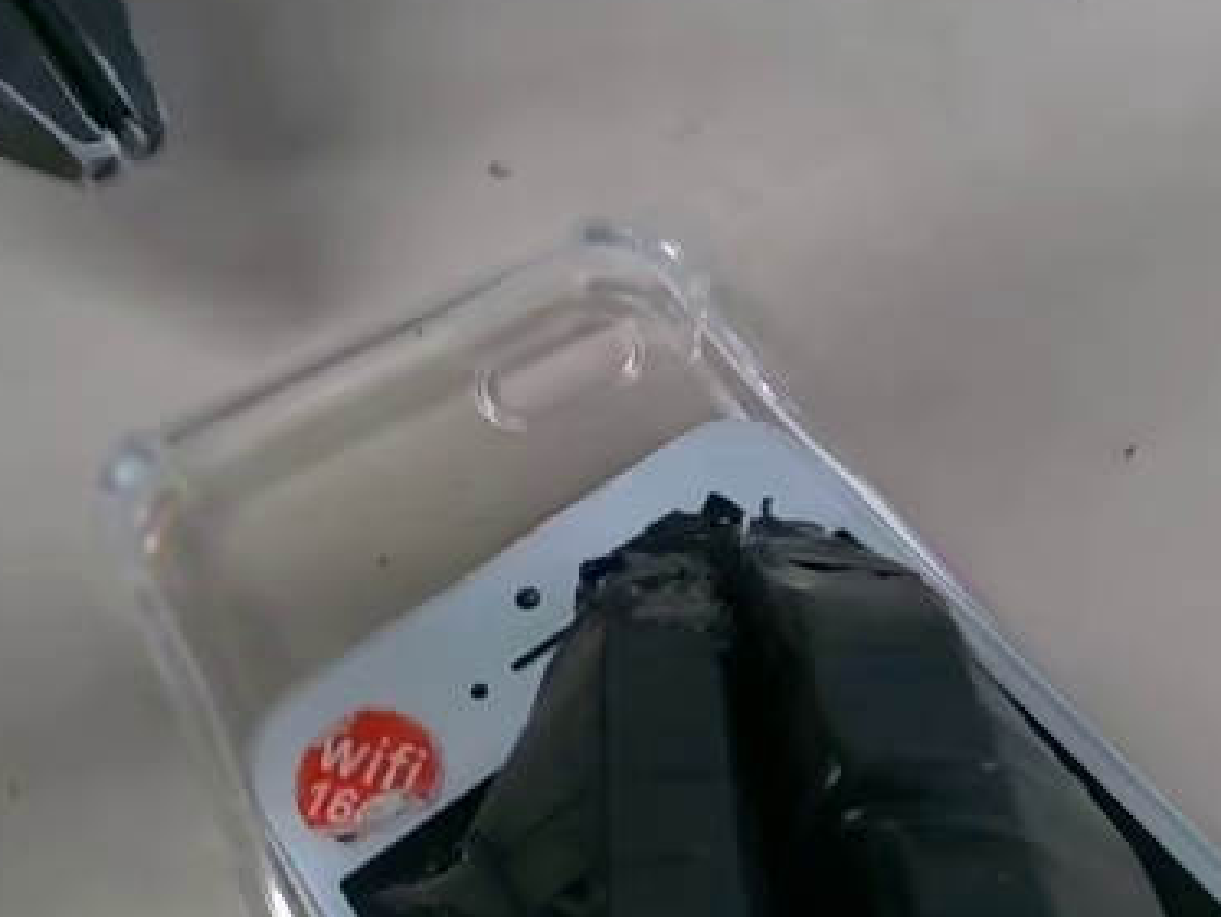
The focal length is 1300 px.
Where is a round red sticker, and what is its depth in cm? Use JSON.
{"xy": [378, 767], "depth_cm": 10.2}
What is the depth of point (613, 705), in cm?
6.8
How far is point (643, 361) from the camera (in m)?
0.12
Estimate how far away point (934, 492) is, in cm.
11.5
